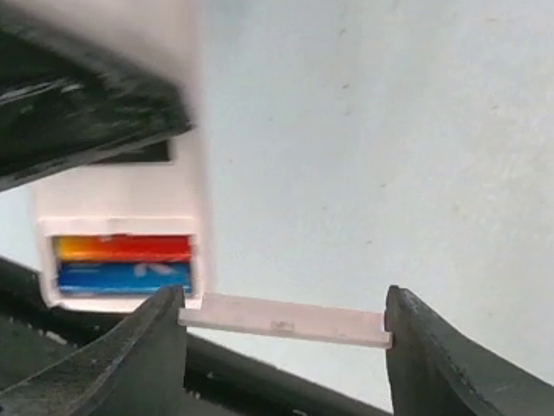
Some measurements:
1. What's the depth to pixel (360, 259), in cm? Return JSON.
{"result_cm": 34.1}
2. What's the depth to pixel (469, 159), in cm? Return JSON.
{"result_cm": 31.0}
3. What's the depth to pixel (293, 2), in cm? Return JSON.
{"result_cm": 30.7}
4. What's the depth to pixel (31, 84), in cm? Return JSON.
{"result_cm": 16.3}
